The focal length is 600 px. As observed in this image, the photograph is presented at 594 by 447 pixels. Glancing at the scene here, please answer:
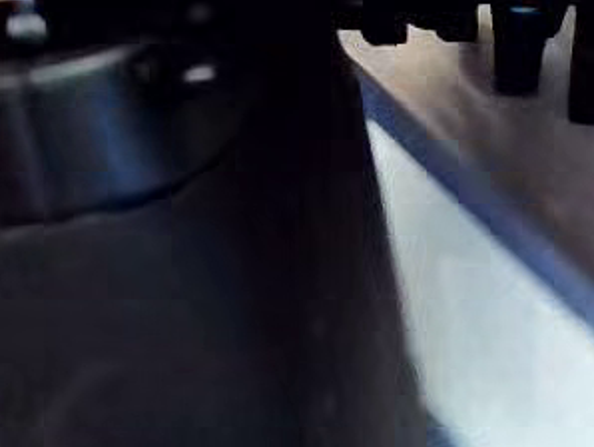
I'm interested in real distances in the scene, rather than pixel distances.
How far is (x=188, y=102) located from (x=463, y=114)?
5.20 inches

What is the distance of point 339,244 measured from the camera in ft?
0.23

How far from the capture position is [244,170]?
0.183 ft

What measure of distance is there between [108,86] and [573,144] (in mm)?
137

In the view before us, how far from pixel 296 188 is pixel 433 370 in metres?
0.11

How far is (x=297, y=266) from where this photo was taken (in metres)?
0.06

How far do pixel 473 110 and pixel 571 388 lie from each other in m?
0.08

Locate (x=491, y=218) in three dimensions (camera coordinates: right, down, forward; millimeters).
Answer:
(49, -1, 150)

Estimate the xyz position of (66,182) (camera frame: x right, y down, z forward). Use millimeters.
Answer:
(-17, -3, 53)

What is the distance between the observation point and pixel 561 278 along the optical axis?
0.15m

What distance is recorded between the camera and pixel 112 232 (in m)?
0.06

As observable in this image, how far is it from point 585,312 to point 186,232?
0.13 meters

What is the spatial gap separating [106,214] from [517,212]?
0.13 meters

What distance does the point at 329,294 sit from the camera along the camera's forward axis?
0.07 meters

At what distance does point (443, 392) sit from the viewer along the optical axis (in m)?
0.16

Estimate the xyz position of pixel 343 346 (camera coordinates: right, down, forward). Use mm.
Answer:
(6, 14, 72)

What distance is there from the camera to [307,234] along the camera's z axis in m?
0.07

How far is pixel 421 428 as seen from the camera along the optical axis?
0.10 m
